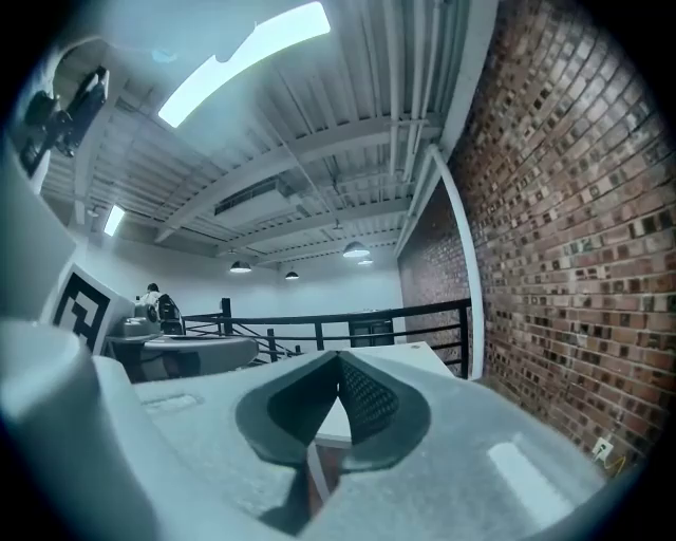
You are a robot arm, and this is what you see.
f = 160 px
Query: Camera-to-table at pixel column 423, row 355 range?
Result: roughly 0.82 m
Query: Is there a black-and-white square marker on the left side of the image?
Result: Yes, a black-and-white square marker is visible on the left side.
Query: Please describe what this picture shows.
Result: A wide-angle view from a gripper with dark fingers shows an indoor space with a high, beamed ceiling, hanging lamps, a dark railing, and a brick wall on the right.
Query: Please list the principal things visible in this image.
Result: Gripper fingers, railing, brick wall, ceiling lights, white pipe, wall outlet
